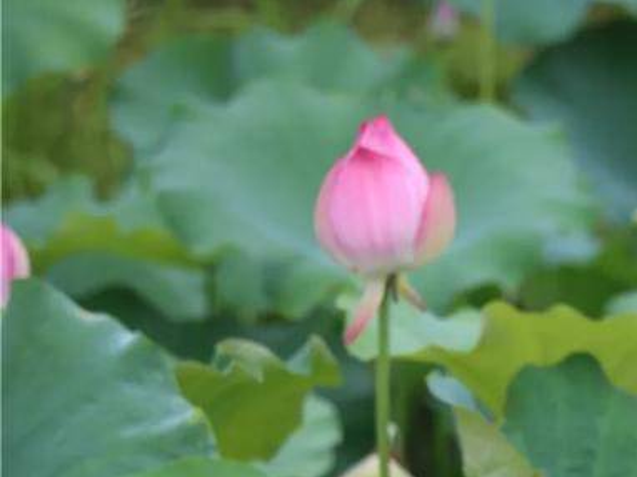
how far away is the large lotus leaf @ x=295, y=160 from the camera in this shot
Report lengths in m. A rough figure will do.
about 2.6 metres
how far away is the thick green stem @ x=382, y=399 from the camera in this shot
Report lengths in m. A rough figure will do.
about 1.9 metres
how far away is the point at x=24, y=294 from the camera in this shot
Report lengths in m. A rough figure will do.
about 1.9 metres
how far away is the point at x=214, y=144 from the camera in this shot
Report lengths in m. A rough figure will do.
about 2.6 metres
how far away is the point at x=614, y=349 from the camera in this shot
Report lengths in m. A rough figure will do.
about 2.0 metres
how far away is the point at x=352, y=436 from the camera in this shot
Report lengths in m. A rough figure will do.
about 2.6 metres
